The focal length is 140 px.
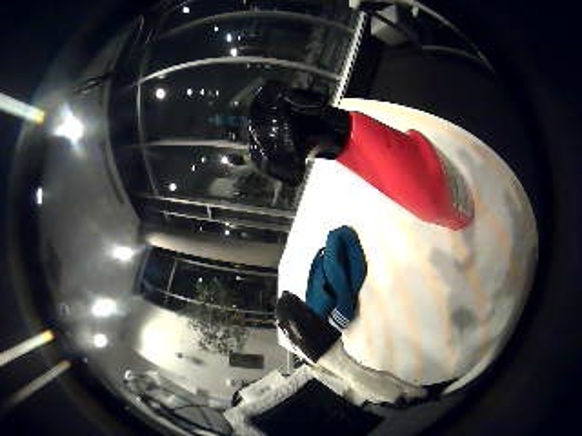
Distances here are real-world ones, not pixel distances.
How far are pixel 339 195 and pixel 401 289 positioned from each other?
15.05 inches

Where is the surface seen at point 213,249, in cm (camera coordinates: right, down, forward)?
(-174.7, 81.8, 290.1)

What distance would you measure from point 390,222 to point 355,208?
0.466ft

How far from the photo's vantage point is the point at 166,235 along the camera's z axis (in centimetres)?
268.6

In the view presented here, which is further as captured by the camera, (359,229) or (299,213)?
(299,213)

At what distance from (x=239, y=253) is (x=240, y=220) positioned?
765 mm

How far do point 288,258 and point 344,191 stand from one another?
37.27 inches

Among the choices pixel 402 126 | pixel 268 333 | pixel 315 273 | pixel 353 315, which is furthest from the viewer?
pixel 268 333

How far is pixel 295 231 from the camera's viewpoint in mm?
1128

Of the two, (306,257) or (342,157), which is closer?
(342,157)

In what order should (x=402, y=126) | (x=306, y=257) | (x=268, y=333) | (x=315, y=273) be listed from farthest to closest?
(x=268, y=333), (x=306, y=257), (x=315, y=273), (x=402, y=126)

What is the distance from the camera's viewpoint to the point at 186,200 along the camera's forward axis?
254.6cm

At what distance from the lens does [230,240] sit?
3050mm

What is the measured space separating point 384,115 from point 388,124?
3.9 centimetres

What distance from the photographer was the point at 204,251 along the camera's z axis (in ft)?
9.393

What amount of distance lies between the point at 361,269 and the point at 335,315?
127mm

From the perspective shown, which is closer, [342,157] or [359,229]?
[342,157]

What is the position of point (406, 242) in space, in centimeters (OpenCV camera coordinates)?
(22.3, 5.3, 20.8)

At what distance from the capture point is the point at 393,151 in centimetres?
6.3

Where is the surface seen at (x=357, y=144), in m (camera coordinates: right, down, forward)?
(0.038, -0.039, 0.067)

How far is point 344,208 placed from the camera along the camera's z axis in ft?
1.496

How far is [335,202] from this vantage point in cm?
52.8

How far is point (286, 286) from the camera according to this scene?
1121mm
